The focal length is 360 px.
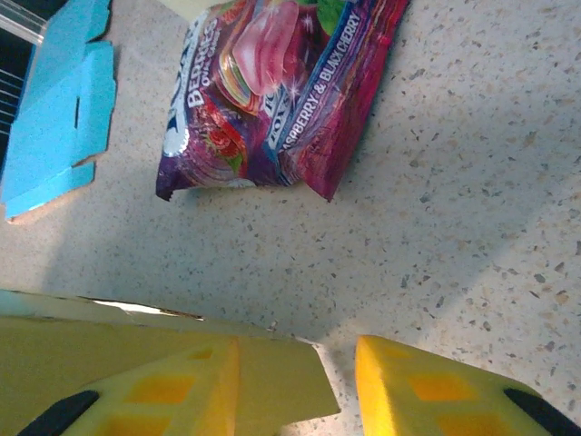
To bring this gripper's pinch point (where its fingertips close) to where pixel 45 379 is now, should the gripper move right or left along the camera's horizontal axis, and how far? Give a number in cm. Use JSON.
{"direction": "left", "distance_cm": 6.2}

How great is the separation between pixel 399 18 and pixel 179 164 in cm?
14.4

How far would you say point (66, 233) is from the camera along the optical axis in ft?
1.254

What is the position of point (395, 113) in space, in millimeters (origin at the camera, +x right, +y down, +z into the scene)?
(49, -52, 169)

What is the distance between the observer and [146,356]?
102 mm

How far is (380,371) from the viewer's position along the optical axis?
7.0 cm

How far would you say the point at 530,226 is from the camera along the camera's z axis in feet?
0.414

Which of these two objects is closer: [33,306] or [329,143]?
[33,306]

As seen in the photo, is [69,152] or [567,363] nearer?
[567,363]

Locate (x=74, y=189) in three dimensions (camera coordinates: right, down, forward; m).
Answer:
(-0.242, -0.036, 0.393)

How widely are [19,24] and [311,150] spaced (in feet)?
2.564

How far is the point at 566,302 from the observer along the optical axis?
116 mm

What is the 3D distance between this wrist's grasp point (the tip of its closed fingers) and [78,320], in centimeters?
6.1

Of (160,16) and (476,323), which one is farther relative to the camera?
(160,16)

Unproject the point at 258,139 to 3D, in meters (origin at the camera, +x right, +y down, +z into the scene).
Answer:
(-0.018, -0.043, 0.187)

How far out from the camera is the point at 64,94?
428 millimetres

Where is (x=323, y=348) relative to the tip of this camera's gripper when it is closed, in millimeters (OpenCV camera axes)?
(14, 25, 74)

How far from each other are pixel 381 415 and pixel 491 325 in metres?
0.081

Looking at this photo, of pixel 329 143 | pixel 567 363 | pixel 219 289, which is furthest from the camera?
pixel 219 289

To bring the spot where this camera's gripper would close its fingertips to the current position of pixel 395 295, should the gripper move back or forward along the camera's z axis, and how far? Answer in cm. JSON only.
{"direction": "forward", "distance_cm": 5.8}

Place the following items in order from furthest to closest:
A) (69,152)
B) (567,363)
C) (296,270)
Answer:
(69,152) → (296,270) → (567,363)

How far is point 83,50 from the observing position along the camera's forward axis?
1.378 feet

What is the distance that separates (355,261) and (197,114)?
116 mm

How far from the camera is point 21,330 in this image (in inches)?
3.43

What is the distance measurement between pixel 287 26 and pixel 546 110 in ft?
0.369

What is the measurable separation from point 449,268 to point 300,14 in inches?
5.12

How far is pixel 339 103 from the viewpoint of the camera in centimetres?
15.2
